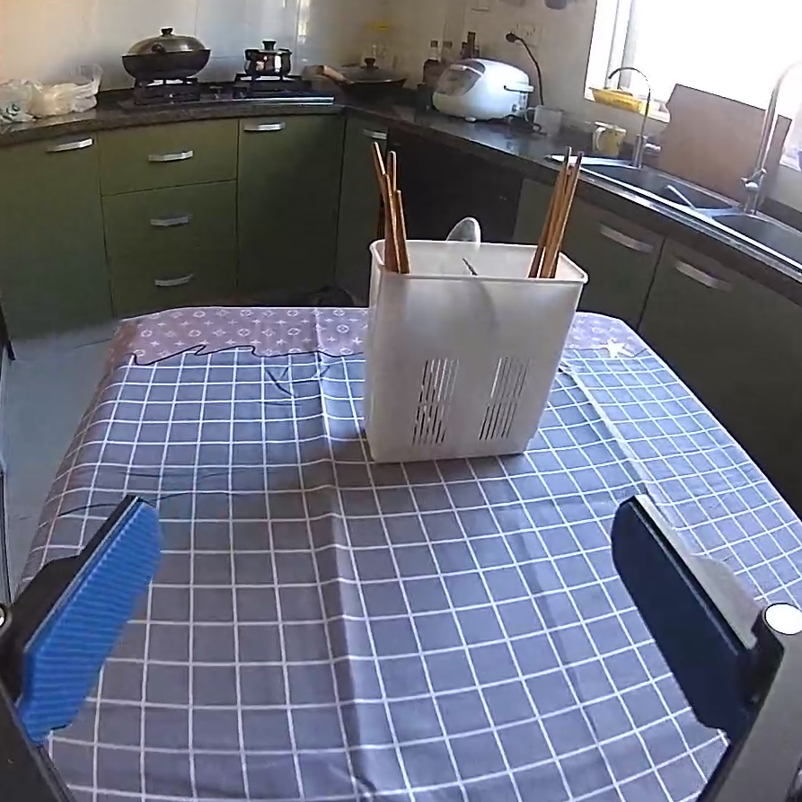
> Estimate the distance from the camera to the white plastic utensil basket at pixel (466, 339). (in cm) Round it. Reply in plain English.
The white plastic utensil basket at pixel (466, 339) sits about 36 centimetres away.
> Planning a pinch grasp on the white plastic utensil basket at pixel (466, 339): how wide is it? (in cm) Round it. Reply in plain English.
About 14 centimetres.
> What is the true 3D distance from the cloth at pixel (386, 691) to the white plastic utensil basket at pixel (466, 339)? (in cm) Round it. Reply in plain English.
approx 22 centimetres
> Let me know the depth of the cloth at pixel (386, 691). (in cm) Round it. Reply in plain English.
Approximately 26 centimetres.
